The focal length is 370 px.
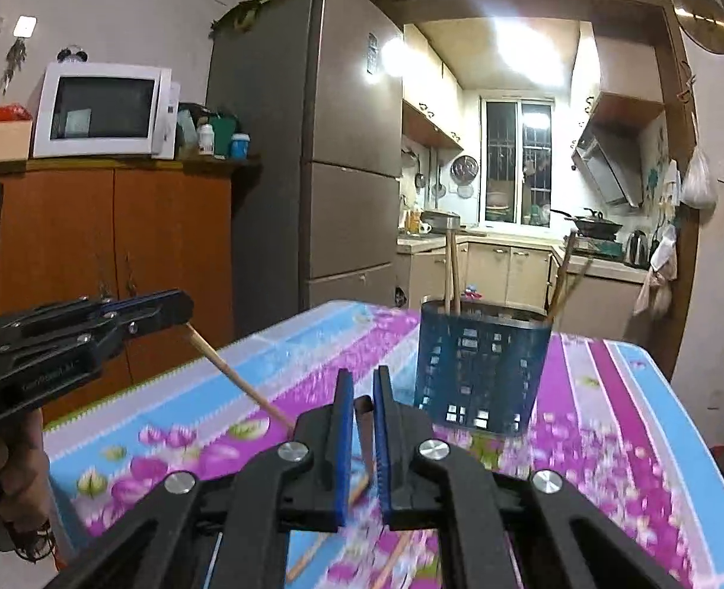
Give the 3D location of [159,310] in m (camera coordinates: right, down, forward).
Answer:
(-0.104, 0.008, 0.167)

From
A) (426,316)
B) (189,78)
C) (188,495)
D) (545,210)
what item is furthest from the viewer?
(545,210)

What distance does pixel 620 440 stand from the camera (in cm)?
33.4

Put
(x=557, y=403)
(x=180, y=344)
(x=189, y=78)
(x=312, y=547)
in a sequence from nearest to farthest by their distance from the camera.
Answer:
(x=312, y=547)
(x=557, y=403)
(x=180, y=344)
(x=189, y=78)

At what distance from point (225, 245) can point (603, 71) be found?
6.122ft

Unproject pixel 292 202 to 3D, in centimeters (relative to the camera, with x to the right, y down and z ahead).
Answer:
(-21.0, -27.5, 105.6)

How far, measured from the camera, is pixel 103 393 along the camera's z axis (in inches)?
28.95

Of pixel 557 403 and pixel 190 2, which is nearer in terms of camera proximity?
pixel 557 403

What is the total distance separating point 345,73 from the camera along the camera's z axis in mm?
1026

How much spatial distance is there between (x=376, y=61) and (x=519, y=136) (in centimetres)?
268.2

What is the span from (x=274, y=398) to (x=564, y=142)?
3.709 metres

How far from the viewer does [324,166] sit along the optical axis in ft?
3.392

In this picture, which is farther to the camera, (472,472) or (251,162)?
(251,162)

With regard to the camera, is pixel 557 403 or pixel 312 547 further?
pixel 557 403

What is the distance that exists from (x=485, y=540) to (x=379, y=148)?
134.9 cm

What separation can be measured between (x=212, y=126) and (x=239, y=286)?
0.564m

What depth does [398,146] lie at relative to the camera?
140.0 centimetres

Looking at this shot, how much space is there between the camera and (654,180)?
1460 millimetres

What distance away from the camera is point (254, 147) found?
1.113 m

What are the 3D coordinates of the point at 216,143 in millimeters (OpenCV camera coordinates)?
(-429, -445, 948)

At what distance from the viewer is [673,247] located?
1101mm

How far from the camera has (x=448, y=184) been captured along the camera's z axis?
3.531 meters

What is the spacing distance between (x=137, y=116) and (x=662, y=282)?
6.276 ft
